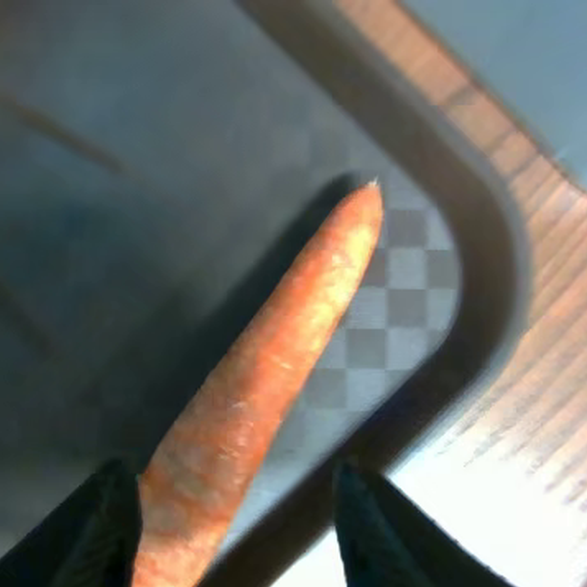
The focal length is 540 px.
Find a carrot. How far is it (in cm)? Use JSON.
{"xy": [211, 452], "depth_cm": 13.7}
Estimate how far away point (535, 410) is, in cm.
16.2
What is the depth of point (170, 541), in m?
0.131
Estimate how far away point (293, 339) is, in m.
0.146
